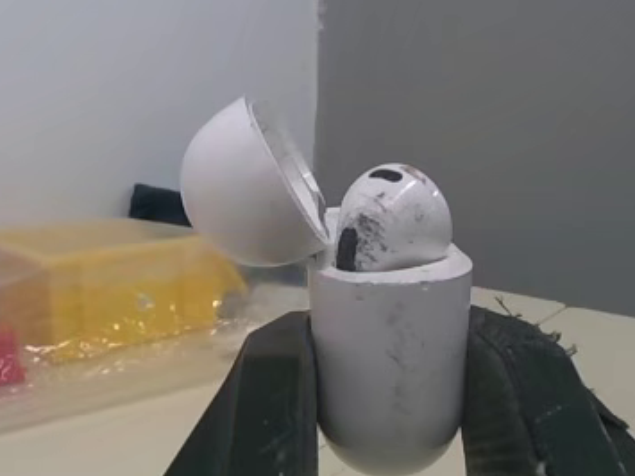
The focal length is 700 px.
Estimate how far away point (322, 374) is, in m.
0.087
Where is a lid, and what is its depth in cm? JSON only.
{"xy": [247, 181], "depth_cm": 8.0}
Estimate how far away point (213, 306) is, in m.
0.518
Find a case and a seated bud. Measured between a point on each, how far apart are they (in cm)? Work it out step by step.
Case: pixel (389, 355), depth ≈ 8.1 cm
Seated bud: pixel (385, 221), depth ≈ 8.2 cm
Difference across the image ≈ 1.6 cm
Depth difference = 8.2 − 8.1 = 0.1 cm
Distance = √(difference across the image² + depth difference²) = √(1.6² + 0.1²) = 1.6 cm
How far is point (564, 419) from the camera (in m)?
0.069
